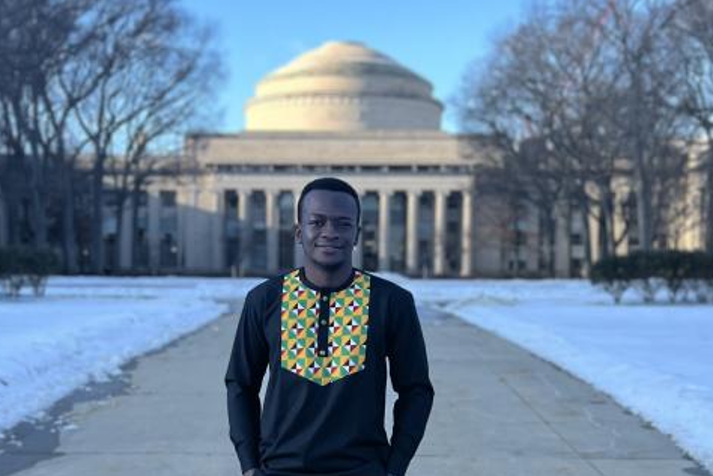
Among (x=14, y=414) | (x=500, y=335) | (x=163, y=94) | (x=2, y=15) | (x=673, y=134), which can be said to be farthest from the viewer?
(x=163, y=94)

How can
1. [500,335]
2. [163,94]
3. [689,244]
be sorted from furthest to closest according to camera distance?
1. [689,244]
2. [163,94]
3. [500,335]

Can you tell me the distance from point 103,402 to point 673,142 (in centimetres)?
3549

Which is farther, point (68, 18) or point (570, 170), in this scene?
point (570, 170)

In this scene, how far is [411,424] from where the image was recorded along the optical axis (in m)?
2.76

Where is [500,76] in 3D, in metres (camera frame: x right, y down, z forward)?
(6.07, -6.84, 39.58)

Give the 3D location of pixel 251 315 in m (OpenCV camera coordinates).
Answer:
(-0.32, 0.24, 2.77)

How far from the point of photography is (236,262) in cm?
7393

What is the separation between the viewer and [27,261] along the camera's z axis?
2487 cm

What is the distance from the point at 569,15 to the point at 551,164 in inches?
435

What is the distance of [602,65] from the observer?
34618mm

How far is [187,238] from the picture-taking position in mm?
76689

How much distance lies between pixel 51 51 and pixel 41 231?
33.3 ft

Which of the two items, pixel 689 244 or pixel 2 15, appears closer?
pixel 2 15

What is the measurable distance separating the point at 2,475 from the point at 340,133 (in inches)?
2683

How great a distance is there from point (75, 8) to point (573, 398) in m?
28.4

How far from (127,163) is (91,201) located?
7.26 m

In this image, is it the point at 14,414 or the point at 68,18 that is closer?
the point at 14,414

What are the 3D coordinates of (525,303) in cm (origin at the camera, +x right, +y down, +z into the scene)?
(495, 192, 2711)

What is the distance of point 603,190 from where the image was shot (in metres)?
40.9

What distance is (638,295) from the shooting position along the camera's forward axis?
28.8 meters

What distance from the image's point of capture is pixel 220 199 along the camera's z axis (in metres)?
73.6

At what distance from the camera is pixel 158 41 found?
128ft
